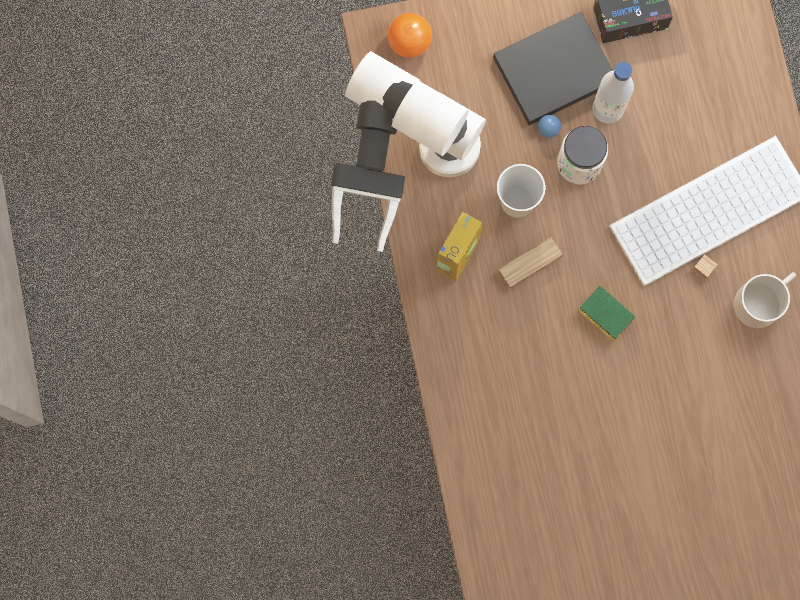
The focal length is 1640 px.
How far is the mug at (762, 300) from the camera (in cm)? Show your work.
Real size: about 10.3 cm
Opposite edges: (734, 302), (789, 299)
Apparent size = sqrt((789 - 734)^2 + (302 - 299)^2) = 55 px
Depth = focal length * real size / apparent size = 1640 * 10.3 / 55 = 307.1 cm
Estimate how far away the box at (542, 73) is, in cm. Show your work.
Real size: about 18.8 cm
Opposite edges: (510, 90), (599, 46)
Apparent size = sqrt((599 - 510)^2 + (90 - 46)^2) = 99 px
Depth = focal length * real size / apparent size = 1640 * 18.8 / 99 = 311.4 cm
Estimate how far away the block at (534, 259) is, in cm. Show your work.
Real size: about 11.9 cm
Opposite edges: (503, 279), (557, 246)
Apparent size = sqrt((557 - 503)^2 + (279 - 246)^2) = 63 px
Depth = focal length * real size / apparent size = 1640 * 11.9 / 63 = 309.8 cm
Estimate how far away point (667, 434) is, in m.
2.987
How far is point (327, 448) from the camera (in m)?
3.935
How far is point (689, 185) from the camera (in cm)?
305.2
